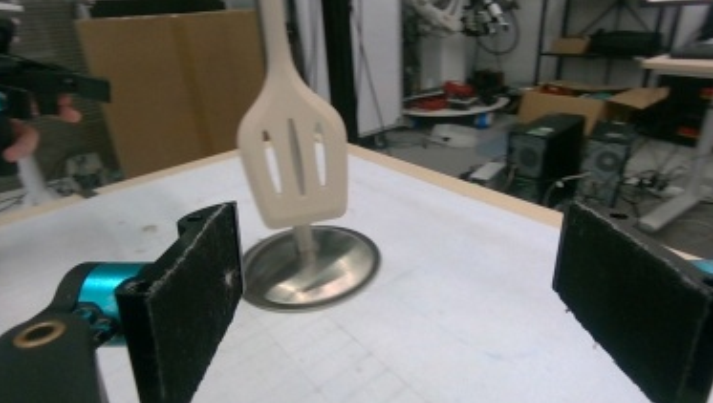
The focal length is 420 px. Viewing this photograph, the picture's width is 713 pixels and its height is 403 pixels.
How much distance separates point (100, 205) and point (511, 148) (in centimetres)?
156.2

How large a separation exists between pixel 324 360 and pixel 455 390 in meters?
0.095

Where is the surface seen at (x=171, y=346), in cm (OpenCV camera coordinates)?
(-3.1, 2.4, 6.9)

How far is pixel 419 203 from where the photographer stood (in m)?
0.526

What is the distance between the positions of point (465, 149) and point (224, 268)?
8.860 feet

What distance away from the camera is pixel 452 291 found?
1.191 ft

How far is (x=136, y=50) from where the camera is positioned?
71.49 inches

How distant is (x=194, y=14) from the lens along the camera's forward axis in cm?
189.9

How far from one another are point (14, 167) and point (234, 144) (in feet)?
5.903

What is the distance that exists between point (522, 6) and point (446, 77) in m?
0.821

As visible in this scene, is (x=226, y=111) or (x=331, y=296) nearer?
(x=331, y=296)

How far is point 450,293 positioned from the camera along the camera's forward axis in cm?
36.1

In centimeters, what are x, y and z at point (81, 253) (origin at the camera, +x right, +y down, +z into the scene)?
(-32.2, 6.0, 48.0)

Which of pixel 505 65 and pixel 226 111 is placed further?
pixel 505 65

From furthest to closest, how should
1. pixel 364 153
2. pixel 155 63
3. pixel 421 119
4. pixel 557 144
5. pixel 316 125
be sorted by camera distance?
pixel 421 119 → pixel 155 63 → pixel 557 144 → pixel 364 153 → pixel 316 125

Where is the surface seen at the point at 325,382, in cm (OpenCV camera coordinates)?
(-2.1, 12.5, 28.3)

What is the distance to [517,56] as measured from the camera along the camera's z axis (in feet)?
11.485

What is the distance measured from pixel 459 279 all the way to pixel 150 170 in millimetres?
1973

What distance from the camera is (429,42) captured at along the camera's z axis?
330.3 cm

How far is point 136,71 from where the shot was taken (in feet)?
6.029

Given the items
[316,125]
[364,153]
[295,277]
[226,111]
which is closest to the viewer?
[316,125]

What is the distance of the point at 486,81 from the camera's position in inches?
136.50

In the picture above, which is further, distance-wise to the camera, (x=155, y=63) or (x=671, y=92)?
(x=671, y=92)
